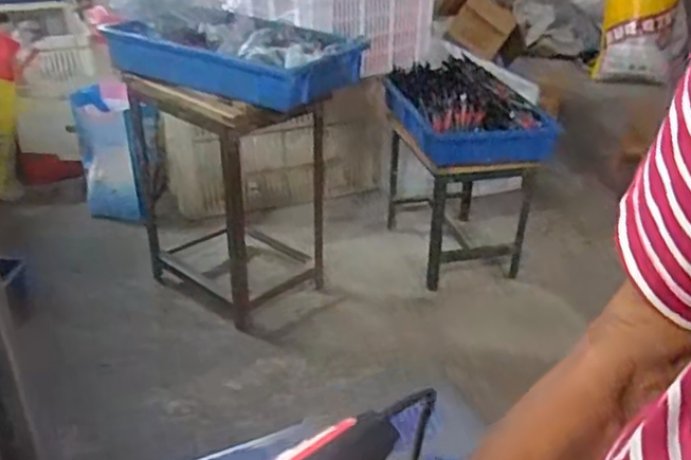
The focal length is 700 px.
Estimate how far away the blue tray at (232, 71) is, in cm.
133.4
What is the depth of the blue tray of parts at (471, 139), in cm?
154.8
